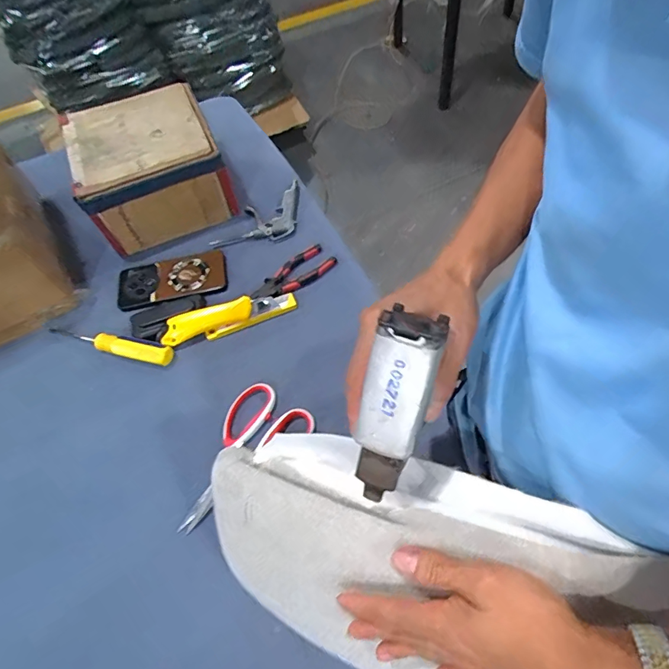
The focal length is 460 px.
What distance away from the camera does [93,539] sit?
0.504 m

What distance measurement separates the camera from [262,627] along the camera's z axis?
0.459m

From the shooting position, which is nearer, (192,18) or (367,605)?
(367,605)

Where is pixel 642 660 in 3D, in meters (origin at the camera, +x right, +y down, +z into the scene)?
(0.160, 0.169, 0.238)

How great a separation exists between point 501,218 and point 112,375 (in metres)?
0.531

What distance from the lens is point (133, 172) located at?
0.673 metres

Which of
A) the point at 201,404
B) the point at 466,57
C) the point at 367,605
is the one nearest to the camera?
the point at 367,605

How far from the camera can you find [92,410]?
1.980ft

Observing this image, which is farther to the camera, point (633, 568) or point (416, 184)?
point (416, 184)

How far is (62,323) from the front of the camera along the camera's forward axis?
679 millimetres

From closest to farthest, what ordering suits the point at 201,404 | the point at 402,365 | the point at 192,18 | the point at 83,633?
the point at 402,365 < the point at 83,633 < the point at 201,404 < the point at 192,18

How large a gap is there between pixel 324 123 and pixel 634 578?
2086 mm

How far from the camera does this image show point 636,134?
193 mm

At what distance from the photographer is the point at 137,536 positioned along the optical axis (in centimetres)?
50.4

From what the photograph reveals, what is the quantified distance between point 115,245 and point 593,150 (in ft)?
2.288

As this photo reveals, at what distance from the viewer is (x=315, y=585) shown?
37.6cm

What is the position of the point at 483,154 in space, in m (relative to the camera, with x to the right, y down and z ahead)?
(0.605, -0.729, 1.852)

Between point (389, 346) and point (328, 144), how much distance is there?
6.118 feet

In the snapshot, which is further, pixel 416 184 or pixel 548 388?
pixel 416 184

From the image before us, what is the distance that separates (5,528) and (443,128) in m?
1.986

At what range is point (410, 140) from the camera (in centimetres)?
195.8

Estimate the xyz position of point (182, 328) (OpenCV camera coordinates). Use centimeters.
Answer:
(-21.2, -0.9, 64.0)

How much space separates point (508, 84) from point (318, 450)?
205.0 centimetres
